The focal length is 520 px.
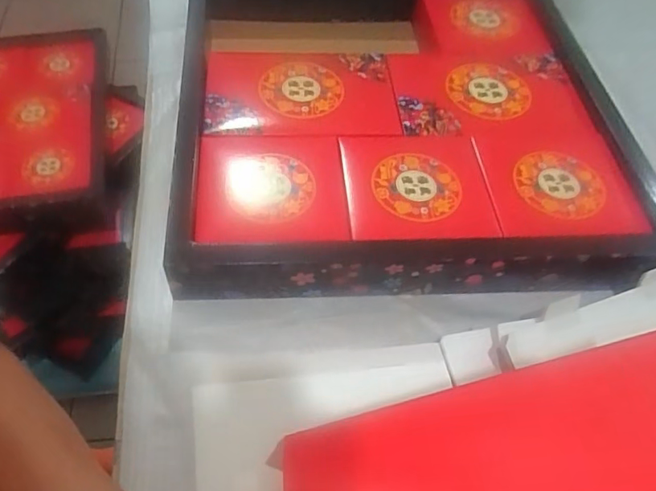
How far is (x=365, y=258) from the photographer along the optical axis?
412mm

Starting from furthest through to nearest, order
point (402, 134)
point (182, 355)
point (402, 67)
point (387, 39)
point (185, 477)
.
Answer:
1. point (387, 39)
2. point (402, 67)
3. point (402, 134)
4. point (182, 355)
5. point (185, 477)

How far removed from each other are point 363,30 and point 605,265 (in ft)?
1.409

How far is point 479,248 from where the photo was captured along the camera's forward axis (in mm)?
425

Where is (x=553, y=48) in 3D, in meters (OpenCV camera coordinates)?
(0.243, -0.215, 0.605)

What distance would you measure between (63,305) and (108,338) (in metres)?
0.123

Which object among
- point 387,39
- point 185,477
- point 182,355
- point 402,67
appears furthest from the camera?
point 387,39

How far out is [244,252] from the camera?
0.404 metres

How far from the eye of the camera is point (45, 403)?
0.293 meters

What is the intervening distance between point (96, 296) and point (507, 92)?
767mm

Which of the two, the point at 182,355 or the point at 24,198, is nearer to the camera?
the point at 182,355

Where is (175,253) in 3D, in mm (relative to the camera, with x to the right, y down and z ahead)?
(-121, 7, 401)

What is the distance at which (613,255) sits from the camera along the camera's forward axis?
1.448 ft

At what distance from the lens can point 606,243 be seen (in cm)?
43.8

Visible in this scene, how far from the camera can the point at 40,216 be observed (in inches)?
29.52

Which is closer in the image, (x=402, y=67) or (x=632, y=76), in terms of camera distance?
(x=402, y=67)

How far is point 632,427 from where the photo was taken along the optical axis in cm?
22.9

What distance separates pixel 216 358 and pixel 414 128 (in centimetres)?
29.8

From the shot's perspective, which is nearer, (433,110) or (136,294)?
(136,294)

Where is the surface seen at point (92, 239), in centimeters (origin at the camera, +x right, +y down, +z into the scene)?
(-39.4, -0.9, 83.3)

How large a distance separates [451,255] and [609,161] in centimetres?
24.4

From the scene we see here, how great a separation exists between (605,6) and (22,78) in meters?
0.980

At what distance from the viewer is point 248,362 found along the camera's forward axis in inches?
15.54
